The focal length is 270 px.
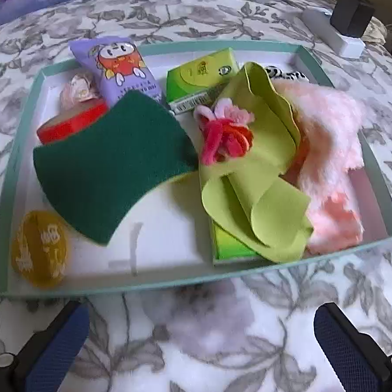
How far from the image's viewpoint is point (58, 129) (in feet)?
0.54

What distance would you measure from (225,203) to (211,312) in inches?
2.80

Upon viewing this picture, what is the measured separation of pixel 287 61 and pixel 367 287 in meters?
0.26

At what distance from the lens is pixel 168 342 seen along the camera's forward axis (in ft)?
0.50

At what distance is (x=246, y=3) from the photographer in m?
0.37

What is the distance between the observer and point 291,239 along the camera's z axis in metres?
0.15

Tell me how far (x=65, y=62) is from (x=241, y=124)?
0.20m

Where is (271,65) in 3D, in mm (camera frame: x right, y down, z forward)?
(88, -156, 283)

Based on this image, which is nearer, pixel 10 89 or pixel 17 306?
pixel 17 306

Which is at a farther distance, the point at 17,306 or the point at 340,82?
the point at 340,82

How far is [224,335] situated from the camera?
0.510 ft

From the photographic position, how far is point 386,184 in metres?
0.18

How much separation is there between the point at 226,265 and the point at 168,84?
0.520 feet

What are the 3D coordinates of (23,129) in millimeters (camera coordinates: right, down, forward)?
(-156, -64, 204)

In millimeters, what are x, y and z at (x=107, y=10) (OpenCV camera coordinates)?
(-148, -318, 361)

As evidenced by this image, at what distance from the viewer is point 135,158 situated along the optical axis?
16.4cm

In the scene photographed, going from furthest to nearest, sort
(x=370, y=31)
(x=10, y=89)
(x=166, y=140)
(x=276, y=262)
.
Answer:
(x=370, y=31), (x=10, y=89), (x=166, y=140), (x=276, y=262)

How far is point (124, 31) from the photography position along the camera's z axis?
31.7cm

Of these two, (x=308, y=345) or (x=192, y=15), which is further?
(x=192, y=15)

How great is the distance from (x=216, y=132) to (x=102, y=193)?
7.8 centimetres

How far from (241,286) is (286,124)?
0.385 feet

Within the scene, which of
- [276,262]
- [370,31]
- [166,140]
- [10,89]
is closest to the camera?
[276,262]

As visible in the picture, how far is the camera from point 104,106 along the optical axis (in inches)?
7.22
